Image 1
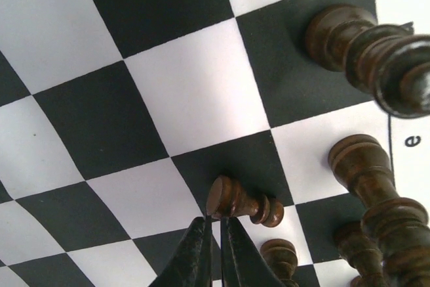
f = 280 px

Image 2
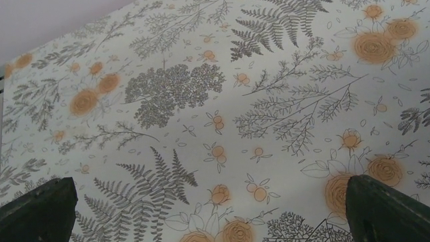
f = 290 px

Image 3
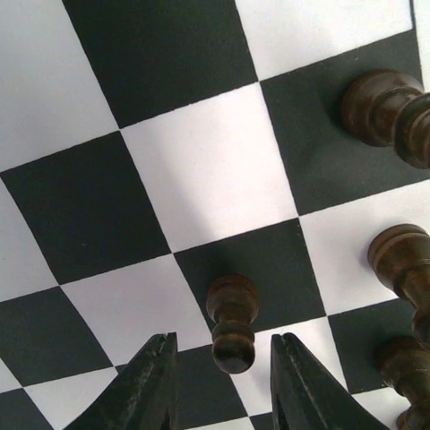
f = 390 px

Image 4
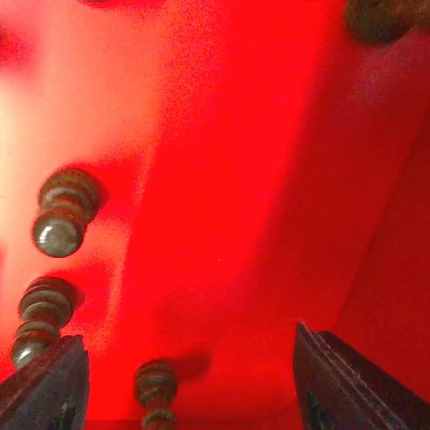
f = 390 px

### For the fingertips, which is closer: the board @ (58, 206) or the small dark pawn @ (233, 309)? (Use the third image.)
the small dark pawn

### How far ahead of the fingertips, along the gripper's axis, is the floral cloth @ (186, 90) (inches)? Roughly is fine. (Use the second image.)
It's 10 inches.

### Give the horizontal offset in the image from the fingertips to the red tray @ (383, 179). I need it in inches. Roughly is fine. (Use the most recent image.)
Probably 2 inches right.

